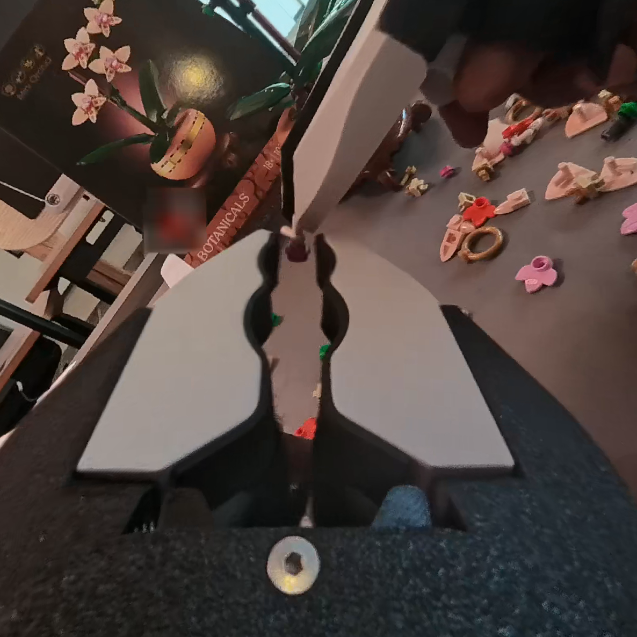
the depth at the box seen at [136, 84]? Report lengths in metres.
0.334 m.
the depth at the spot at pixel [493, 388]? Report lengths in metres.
0.080 m.
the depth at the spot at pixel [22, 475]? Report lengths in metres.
0.065 m.
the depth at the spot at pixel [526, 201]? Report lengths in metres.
0.194 m.
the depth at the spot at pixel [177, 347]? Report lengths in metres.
0.085 m.
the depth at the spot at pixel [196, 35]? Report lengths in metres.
0.333 m.
